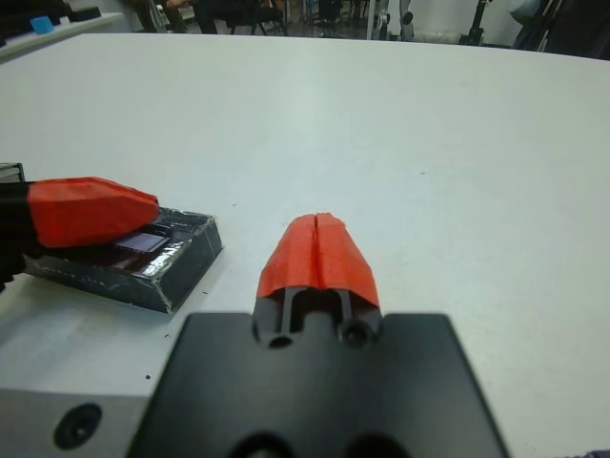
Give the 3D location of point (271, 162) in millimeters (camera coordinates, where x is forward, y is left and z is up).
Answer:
(249, 38, 74)

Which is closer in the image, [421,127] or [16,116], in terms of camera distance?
[421,127]

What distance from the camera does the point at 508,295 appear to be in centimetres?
15.0

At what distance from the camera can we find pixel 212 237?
0.558 feet

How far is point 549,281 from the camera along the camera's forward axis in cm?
15.5

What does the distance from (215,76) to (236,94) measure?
0.280 ft

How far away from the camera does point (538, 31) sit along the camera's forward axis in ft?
6.795

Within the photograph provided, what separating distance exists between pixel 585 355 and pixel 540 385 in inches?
1.18

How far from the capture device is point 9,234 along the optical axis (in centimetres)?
12.9

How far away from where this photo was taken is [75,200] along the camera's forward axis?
131mm

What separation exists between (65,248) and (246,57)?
17.91 inches

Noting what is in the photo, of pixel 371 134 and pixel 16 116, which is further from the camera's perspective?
pixel 16 116

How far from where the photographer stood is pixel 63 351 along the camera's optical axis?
0.458 feet

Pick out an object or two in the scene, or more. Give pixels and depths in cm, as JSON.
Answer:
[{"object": "pale purple strip", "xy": [143, 242], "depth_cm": 15.1}]

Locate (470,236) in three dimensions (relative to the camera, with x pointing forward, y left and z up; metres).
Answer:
(0.180, -0.099, 0.007)

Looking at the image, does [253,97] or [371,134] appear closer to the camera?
[371,134]

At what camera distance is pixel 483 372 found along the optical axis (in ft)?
0.410

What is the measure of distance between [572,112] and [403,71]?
20.7 centimetres
